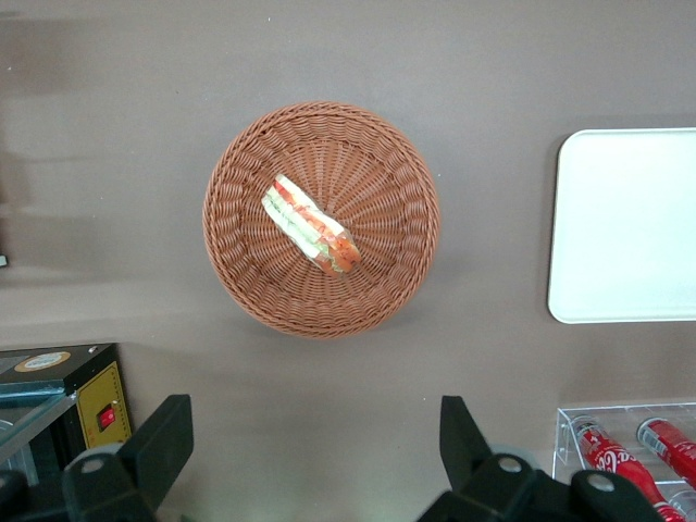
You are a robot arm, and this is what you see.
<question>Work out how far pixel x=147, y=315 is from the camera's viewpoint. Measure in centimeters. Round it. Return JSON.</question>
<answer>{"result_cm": 60}</answer>
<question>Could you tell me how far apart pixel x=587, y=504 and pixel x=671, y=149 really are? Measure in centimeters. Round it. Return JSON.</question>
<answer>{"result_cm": 64}</answer>
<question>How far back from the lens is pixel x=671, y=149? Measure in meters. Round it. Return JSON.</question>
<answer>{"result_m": 0.56}</answer>
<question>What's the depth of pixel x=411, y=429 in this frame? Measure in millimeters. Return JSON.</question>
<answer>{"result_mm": 641}</answer>
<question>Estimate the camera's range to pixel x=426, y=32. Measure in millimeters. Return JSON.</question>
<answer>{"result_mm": 530}</answer>
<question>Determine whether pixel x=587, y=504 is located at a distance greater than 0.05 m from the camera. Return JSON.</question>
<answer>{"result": true}</answer>
